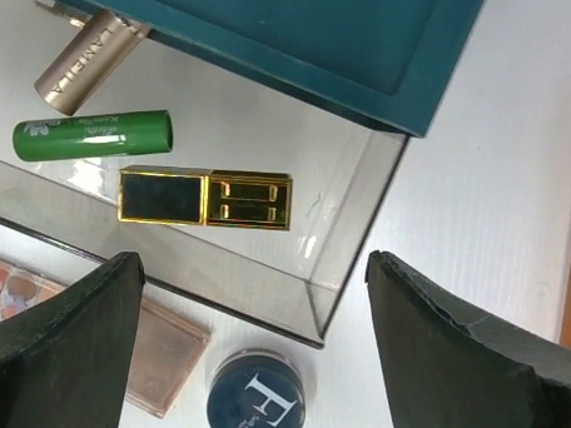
Which of the gold tube at column 88, row 61 or the black-and-gold compact survives longer if the picture is cropped downward from its top? Answer in JSON. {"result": "the black-and-gold compact"}
Rejecting the object shown lower in the frame, which of the black-and-gold compact or the gold tube at column 88, row 61 would be chosen? Answer in JSON. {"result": "the gold tube"}
With the camera looking straight north, which compass direction, east or west, leads from the black-and-gold compact toward the green tube at column 92, row 135? Answer in JSON. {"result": "west"}
Suppose the green tube at column 92, row 135 stays put and the gripper edges right from the camera's view. Does the gap between them shrink? Answer in JSON. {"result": "no"}
